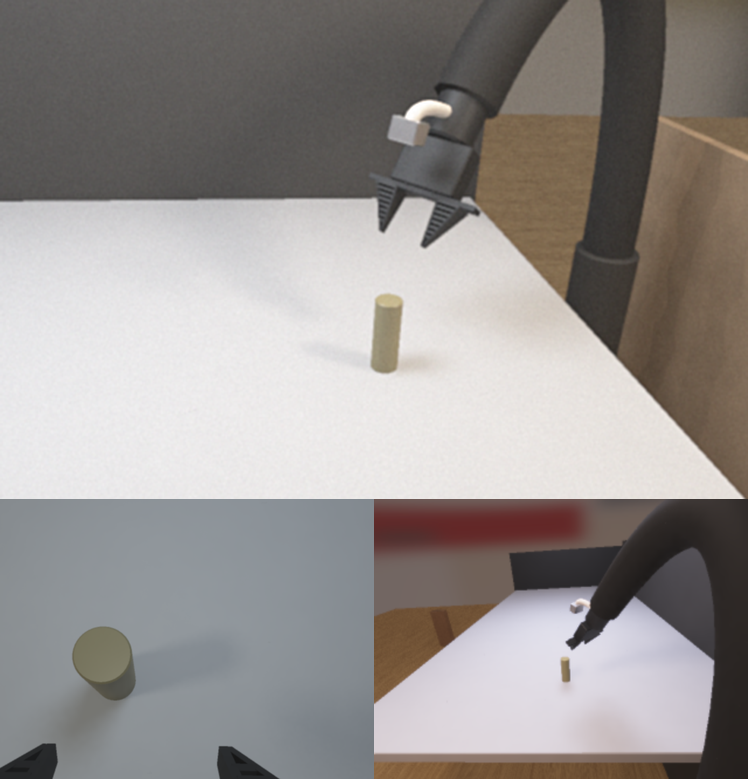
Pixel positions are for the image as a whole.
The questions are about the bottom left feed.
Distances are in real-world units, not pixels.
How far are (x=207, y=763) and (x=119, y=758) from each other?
0.060 meters

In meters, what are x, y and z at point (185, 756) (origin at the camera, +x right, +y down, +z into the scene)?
(-0.001, 0.080, 0.214)

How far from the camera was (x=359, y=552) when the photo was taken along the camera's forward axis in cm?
28.0

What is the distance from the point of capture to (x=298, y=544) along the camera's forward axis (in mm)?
275

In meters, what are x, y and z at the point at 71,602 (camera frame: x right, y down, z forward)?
(-0.088, -0.028, 0.235)

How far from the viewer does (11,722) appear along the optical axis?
205 millimetres

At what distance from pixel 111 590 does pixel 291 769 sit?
0.181 metres

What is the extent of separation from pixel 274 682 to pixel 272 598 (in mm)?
66

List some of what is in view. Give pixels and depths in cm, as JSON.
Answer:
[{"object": "cylinder", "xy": [105, 662], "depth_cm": 14.7}]

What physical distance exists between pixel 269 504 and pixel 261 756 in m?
0.206

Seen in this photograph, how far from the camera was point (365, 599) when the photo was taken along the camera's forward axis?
0.268 metres

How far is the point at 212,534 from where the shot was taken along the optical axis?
268 mm

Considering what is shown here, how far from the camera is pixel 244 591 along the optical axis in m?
0.256

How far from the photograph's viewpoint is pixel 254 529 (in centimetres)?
27.4

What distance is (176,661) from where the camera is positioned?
233mm
